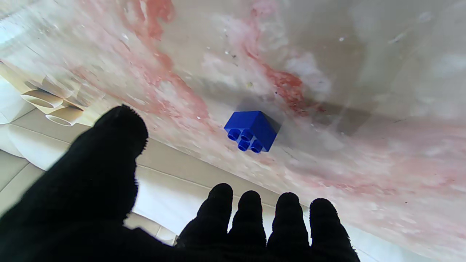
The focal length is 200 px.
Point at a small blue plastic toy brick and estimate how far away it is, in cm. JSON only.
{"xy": [248, 126], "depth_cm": 15.7}
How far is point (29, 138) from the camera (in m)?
0.42
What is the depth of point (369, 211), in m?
0.22
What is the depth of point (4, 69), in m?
0.63
